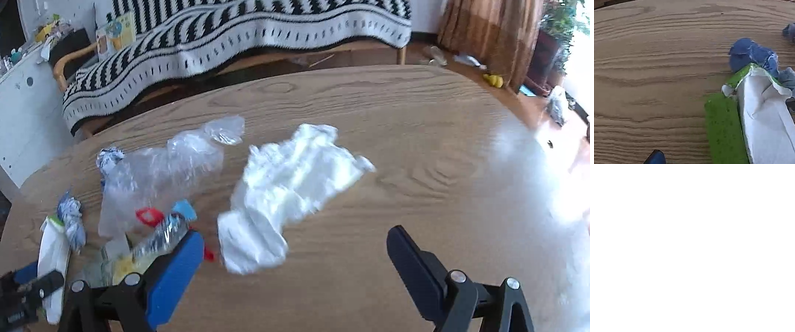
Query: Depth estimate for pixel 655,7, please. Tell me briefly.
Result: Close to 0.259 metres.
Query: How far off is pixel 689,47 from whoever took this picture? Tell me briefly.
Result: About 0.193 metres from the camera.
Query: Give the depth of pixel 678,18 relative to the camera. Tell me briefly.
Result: Somewhere near 0.233 metres.
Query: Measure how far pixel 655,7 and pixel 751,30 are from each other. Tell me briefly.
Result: About 0.152 metres, straight-line.
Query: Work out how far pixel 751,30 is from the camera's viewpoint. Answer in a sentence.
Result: I'd say 0.209 metres.
